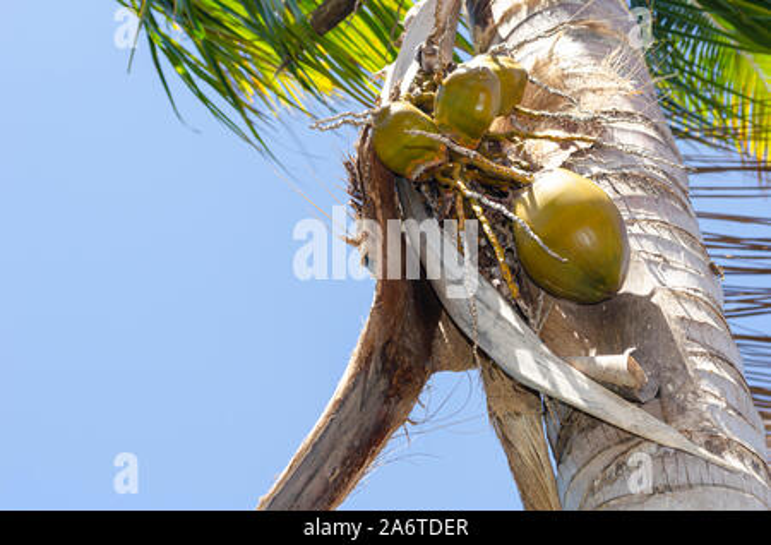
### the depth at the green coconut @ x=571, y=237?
1974 mm

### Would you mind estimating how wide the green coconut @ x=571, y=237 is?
179 mm

